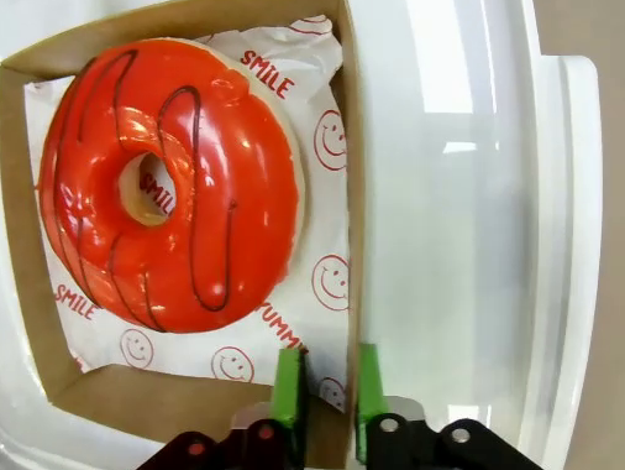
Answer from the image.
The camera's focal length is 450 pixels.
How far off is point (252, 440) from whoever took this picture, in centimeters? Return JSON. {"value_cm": 9.5}
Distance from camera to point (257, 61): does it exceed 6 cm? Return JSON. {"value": true}
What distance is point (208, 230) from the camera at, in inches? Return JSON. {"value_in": 4.5}
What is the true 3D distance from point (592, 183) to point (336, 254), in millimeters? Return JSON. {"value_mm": 77}
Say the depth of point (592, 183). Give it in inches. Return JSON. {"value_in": 4.0}
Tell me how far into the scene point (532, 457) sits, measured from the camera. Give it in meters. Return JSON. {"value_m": 0.124}
